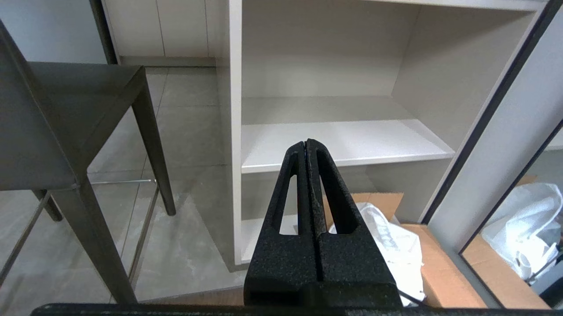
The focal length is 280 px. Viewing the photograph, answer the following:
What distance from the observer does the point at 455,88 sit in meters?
0.72

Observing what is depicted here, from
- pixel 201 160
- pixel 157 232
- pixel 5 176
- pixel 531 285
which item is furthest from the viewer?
pixel 201 160

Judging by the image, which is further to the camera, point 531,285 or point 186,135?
point 186,135

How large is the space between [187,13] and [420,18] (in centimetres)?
172.2

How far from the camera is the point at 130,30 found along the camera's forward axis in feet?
6.58

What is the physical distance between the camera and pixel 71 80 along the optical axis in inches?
23.93

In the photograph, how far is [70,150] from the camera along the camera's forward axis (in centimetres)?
40.6

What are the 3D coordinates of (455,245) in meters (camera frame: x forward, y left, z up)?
(0.779, -0.473, -0.243)

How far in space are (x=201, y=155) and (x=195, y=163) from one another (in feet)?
0.21

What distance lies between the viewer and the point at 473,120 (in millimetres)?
675

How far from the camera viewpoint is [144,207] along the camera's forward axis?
1090 mm

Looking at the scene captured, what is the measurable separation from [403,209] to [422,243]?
17.9 cm

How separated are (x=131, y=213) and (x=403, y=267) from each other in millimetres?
950

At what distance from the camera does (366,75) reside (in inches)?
36.29

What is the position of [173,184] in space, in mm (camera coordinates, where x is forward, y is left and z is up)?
(1206, 472, -115)

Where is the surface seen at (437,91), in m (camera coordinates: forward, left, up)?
(0.776, -0.420, 0.181)

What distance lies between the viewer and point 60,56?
6.284ft

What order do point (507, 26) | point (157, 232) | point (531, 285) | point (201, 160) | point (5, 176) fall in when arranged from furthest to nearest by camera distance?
point (201, 160) > point (157, 232) > point (531, 285) > point (507, 26) > point (5, 176)

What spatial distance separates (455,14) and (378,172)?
57.5 cm

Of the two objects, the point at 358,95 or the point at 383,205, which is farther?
the point at 358,95

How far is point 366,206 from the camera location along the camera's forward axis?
2.144ft

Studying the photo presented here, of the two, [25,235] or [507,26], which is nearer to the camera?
[507,26]

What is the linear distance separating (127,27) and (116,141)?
1.06 meters
